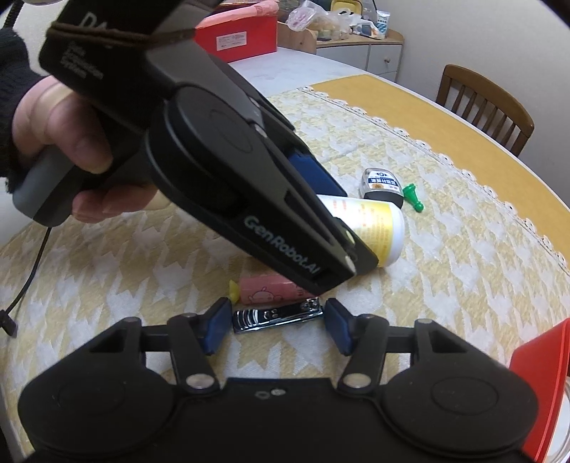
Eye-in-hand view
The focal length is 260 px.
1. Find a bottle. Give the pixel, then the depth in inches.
<378, 228>, 5.9 in
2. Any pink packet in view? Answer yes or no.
yes
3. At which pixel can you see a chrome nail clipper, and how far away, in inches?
<277, 316>, 6.2 in
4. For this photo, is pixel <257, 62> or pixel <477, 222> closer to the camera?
pixel <477, 222>
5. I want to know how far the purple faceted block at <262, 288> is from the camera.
I can't find the purple faceted block in this picture.
